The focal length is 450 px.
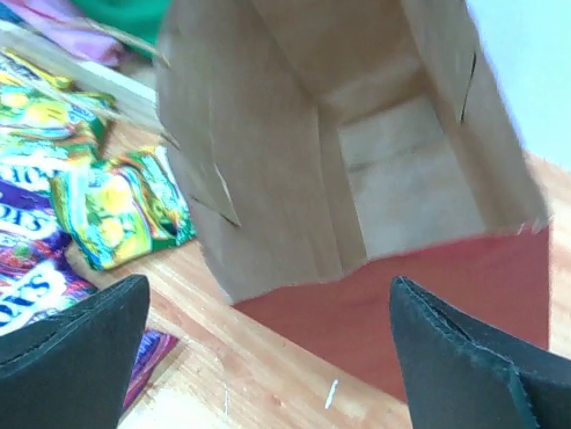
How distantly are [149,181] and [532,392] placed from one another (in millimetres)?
441

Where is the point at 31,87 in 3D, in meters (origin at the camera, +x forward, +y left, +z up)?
(0.532, 0.299, 0.149)

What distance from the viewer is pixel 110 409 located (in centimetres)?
11.6

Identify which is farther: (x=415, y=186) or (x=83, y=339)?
(x=415, y=186)

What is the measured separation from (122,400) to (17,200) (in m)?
0.409

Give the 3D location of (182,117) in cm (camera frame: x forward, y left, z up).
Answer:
(27.8, 6.3, 5.9)

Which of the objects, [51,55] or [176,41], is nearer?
[176,41]

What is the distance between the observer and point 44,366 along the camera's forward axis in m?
0.085

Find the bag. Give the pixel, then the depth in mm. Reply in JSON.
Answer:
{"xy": [382, 184], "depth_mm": 474}

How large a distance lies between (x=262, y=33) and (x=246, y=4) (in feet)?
0.093

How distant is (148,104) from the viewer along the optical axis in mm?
518

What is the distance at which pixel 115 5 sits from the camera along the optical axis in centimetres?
55.0

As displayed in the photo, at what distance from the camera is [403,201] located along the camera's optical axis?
46.1cm

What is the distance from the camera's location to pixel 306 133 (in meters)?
0.437

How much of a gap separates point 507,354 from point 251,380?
33.2cm

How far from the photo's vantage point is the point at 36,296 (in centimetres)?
38.1

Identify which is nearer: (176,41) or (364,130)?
(176,41)

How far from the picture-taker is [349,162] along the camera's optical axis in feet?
1.609
